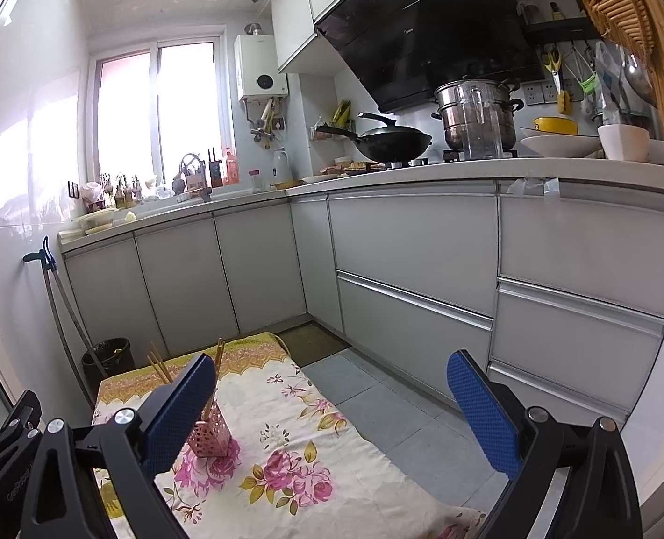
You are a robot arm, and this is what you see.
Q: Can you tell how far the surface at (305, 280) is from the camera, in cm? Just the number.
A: 153.4
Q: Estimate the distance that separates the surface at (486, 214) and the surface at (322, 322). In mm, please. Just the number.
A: 1126
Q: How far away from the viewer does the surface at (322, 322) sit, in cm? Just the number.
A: 154.0
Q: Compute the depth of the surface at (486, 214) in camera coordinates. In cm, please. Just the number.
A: 56.8
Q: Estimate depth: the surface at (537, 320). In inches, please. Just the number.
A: 19.8
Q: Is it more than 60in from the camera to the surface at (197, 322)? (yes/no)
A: no
